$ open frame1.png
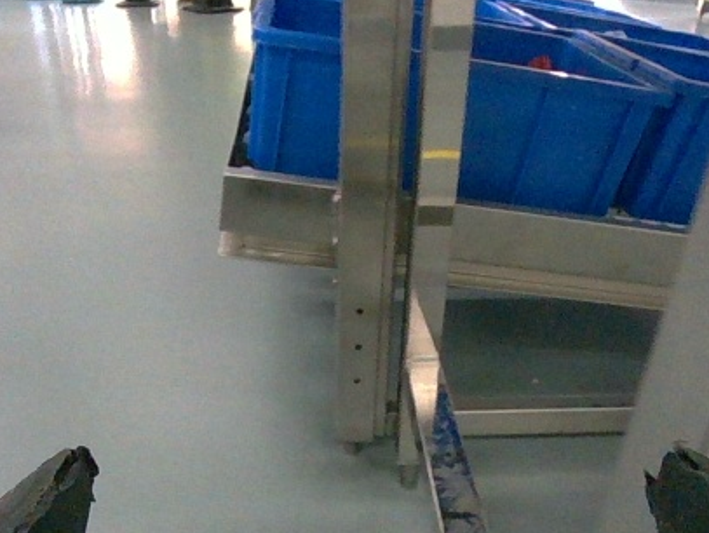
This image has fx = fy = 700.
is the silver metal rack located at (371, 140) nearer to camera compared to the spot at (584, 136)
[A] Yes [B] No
A
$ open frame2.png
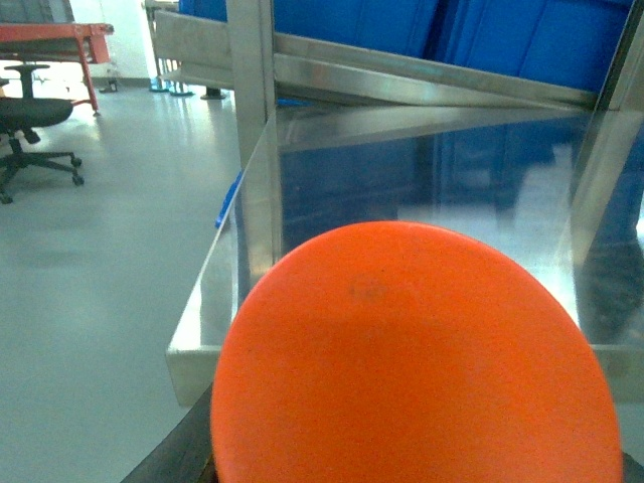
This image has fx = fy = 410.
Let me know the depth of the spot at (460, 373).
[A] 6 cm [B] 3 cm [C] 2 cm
A
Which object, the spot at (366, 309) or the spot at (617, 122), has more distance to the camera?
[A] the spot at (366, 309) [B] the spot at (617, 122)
B
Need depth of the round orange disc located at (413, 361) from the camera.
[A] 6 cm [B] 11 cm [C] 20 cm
A
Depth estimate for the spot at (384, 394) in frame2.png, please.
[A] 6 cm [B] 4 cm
A
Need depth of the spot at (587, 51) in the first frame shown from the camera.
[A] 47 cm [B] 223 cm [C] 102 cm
C
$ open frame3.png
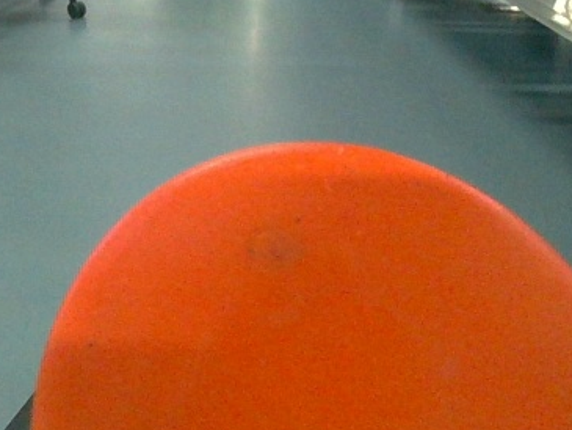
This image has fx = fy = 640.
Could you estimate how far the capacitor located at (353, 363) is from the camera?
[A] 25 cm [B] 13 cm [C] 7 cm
C
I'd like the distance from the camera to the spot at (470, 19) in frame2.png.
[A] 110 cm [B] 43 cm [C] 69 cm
C
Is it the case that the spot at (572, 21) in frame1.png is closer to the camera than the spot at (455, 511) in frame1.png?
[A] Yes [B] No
B
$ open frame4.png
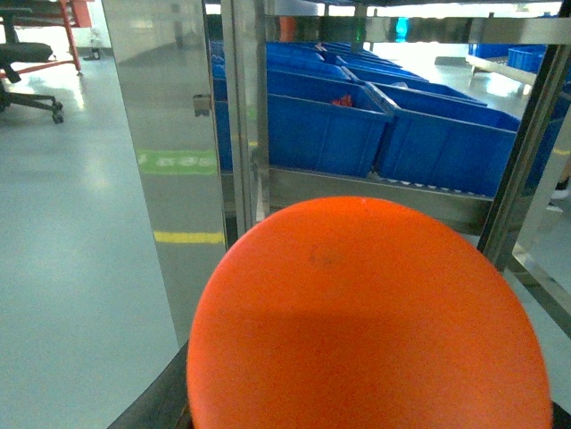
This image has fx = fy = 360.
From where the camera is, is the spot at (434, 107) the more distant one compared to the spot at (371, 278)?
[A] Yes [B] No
A
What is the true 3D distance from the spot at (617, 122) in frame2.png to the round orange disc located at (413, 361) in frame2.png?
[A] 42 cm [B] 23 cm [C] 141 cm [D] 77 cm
D
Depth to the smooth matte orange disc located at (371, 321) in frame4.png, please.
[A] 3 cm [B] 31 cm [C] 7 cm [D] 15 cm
C
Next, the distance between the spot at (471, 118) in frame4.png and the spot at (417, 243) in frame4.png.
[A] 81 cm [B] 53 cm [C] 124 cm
C
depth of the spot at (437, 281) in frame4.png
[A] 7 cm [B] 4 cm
A
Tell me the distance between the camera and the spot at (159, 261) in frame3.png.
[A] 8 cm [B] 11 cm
A
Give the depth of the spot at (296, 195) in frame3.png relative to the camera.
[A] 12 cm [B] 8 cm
B
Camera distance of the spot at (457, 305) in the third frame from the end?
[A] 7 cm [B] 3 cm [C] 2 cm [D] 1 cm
A
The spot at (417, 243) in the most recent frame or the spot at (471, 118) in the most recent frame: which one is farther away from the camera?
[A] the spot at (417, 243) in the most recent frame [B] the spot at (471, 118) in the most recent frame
B
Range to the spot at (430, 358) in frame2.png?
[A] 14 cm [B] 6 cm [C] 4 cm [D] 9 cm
B
